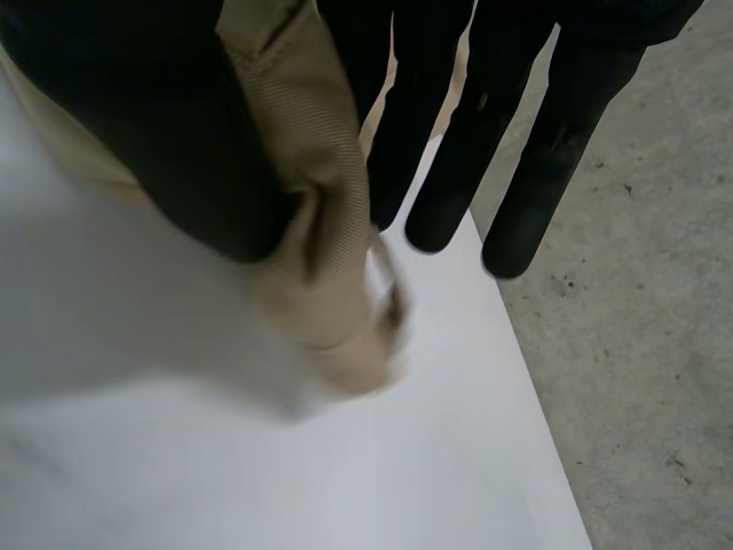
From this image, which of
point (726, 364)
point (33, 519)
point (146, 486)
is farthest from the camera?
point (726, 364)

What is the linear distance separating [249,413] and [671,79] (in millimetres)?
535

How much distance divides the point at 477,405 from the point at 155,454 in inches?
10.43

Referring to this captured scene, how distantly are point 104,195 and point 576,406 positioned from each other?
50.7 centimetres

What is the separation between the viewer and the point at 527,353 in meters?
0.525

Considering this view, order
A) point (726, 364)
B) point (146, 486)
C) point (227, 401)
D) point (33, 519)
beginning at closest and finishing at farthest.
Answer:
point (33, 519) < point (146, 486) < point (227, 401) < point (726, 364)

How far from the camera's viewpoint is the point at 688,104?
455 mm

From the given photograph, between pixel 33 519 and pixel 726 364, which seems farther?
pixel 726 364

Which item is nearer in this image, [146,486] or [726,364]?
[146,486]

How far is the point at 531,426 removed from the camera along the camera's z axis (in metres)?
0.449

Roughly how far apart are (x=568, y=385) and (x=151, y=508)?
48.1 cm

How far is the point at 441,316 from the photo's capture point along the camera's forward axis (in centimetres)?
34.4

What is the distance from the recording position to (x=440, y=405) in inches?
11.30

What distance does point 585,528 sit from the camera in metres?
0.484

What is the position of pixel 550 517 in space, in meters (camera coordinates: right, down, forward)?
(0.166, 0.217, 0.394)

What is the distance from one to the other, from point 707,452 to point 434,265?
1.102 ft

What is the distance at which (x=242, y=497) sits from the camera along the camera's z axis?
0.468 feet

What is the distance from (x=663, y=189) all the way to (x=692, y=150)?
0.045 meters

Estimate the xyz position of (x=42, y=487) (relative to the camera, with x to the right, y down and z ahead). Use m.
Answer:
(-0.072, 0.049, 0.101)

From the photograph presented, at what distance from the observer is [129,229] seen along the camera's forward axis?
0.467 feet

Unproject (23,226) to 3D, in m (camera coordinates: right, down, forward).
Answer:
(-0.089, -0.012, 0.117)

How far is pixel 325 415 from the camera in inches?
7.48

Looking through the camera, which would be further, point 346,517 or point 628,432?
point 628,432
